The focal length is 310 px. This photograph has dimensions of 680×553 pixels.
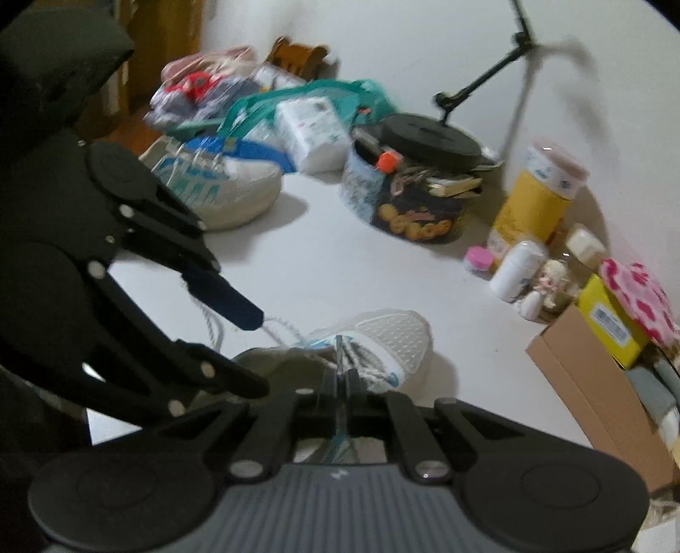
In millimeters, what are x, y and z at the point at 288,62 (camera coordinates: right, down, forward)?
(-186, -864, 905)

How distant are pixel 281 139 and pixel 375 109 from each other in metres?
0.227

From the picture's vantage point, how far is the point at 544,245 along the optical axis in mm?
368

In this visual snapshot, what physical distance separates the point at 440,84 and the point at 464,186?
27.9 centimetres

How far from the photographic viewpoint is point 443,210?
0.416m

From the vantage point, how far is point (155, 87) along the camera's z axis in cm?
250.3

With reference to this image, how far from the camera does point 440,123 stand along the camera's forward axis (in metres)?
0.460

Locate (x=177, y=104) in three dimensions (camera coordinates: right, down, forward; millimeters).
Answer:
(-455, -547, 680)

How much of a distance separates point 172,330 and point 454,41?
68.9cm

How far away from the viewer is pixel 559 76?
314mm

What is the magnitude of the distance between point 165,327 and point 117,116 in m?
3.477

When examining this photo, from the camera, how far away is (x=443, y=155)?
1.268 ft

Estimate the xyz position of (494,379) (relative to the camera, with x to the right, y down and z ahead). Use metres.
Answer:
(0.177, 0.090, 0.323)

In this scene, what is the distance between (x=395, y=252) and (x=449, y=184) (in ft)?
0.405

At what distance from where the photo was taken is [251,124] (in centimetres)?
51.2

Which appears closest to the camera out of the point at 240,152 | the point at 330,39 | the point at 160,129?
the point at 240,152

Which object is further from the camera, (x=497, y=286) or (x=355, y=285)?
(x=497, y=286)

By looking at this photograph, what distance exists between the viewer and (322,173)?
0.547 m

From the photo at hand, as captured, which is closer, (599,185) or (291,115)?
(599,185)

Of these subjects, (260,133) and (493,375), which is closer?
(493,375)

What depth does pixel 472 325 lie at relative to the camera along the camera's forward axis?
1.221 ft

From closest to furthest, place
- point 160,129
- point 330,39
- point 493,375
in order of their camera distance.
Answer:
point 493,375 → point 160,129 → point 330,39

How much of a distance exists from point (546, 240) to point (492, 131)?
0.765ft
